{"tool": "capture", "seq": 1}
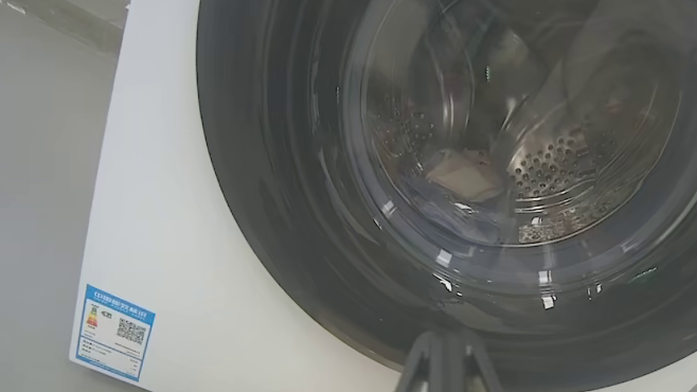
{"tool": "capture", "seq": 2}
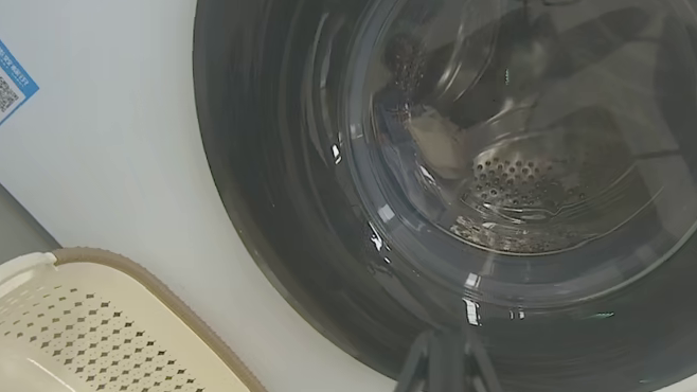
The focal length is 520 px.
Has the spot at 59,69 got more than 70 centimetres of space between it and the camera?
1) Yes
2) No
2)
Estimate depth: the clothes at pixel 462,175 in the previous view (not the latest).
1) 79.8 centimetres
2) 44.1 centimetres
2)
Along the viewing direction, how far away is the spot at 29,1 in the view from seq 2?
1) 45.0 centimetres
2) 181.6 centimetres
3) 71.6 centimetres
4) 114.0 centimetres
1)
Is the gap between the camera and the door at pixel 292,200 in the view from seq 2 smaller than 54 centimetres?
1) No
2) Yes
2)
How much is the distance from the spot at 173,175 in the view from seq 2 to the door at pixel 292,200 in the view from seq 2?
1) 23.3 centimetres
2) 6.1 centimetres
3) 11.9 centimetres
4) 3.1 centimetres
3)
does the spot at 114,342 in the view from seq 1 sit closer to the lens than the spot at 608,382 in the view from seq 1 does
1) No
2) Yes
1)
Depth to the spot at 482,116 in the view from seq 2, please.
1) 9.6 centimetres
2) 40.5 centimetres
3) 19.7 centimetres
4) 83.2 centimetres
2)
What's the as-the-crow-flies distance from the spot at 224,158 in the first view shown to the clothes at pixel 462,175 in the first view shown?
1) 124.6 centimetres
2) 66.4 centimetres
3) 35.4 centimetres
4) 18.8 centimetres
4)
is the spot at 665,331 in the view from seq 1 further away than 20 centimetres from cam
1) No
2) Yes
2)
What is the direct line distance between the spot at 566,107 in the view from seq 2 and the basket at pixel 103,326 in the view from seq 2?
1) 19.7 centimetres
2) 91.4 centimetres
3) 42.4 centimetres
3)
